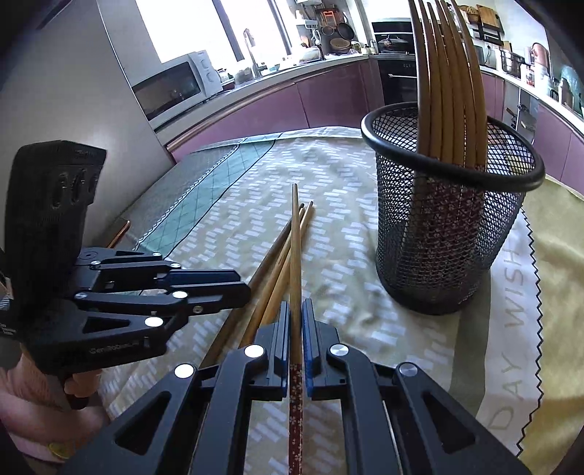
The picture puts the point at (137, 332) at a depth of 8 cm.
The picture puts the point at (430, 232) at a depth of 8 cm.
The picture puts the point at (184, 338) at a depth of 15 cm.
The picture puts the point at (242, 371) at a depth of 7 cm.
